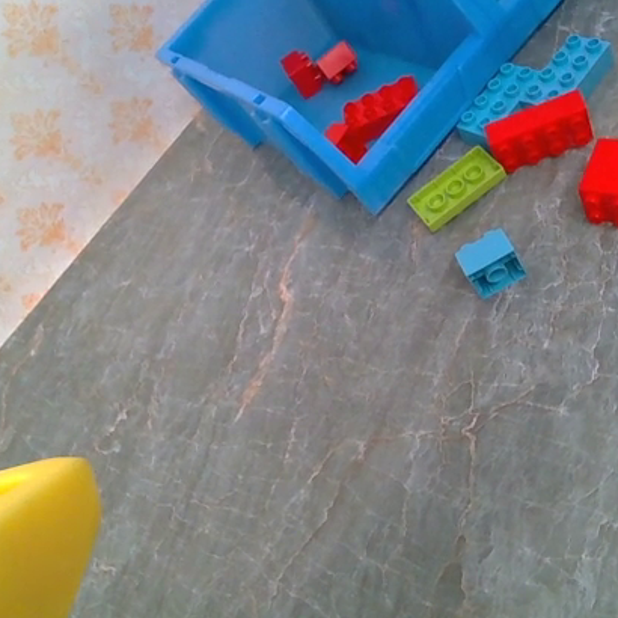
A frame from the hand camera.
If the gripper moved sideways into the flat yellow-green plastic brick at (458, 189), which side of the gripper, right or left, would trail behind the contact, as the camera sees it?
left
Of two statements, 'the light blue plastic plate at (535, 83) is left of the centre' and 'the light blue plastic plate at (535, 83) is right of the centre', which is false, the second or the first?
the first
Of two statements, 'the flat yellow-green plastic brick at (458, 189) is left of the centre' and 'the flat yellow-green plastic brick at (458, 189) is right of the centre', which is false, the second or the first?
the first
